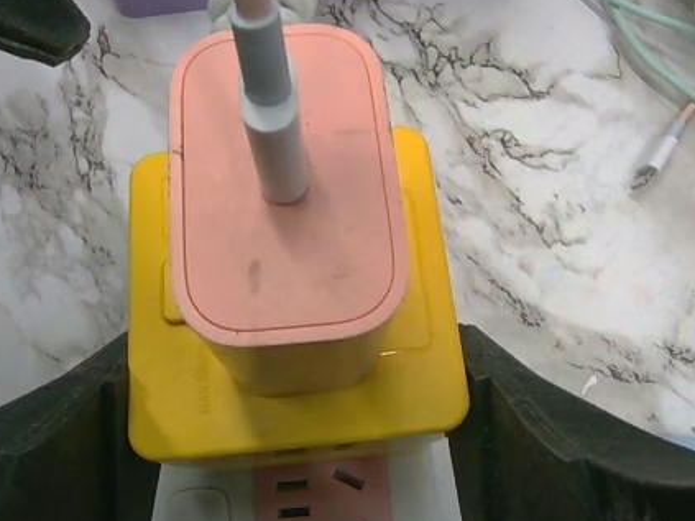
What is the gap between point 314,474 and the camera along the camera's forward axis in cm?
16.9

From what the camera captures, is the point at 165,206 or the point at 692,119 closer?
the point at 165,206

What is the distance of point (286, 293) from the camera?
0.237 ft

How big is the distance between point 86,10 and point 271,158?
22.8cm

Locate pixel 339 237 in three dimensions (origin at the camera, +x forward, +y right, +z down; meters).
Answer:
(0.074, -0.001, -0.003)

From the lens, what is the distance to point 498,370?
11.0 centimetres

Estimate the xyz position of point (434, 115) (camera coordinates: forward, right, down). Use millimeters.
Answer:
(227, 31, -51)

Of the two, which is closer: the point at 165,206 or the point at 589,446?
the point at 589,446

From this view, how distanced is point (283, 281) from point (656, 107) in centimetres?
19.6

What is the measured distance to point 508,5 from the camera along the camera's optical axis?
0.24 meters

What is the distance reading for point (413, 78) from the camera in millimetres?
233

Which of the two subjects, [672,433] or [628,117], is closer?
[672,433]

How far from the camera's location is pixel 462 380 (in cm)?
10.8

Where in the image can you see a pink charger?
[286, 211]

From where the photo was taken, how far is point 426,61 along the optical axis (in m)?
0.23

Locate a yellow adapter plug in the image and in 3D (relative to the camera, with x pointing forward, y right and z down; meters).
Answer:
(298, 393), at (0.105, -0.008, 0.022)

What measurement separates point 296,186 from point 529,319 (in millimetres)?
146

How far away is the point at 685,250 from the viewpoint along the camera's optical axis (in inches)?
8.09

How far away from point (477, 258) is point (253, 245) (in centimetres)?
14.5
